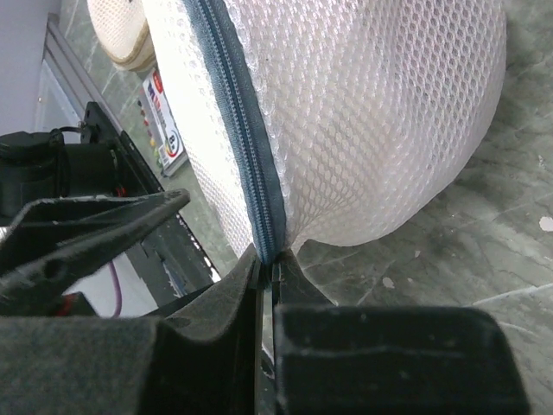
**What's the camera depth reading for the spot at pixel (x=267, y=180)?
A. 9 inches
B. 4 inches
C. 6 inches**
B

**What's the distance to the spot at pixel (x=220, y=31) from the camera position?
A. 4 inches
B. 8 inches**
A

**Camera distance of the spot at pixel (x=429, y=255)?
A. 9 inches
B. 12 inches**
A

**Ranking the spot at pixel (x=179, y=294) and the spot at pixel (x=350, y=56) by distance from the camera, which comes out farther?
A. the spot at pixel (x=350, y=56)
B. the spot at pixel (x=179, y=294)**
B

**Guess how far the spot at pixel (x=405, y=289) is from the lens.
A. 9 inches
B. 6 inches
C. 3 inches
D. 15 inches**
A

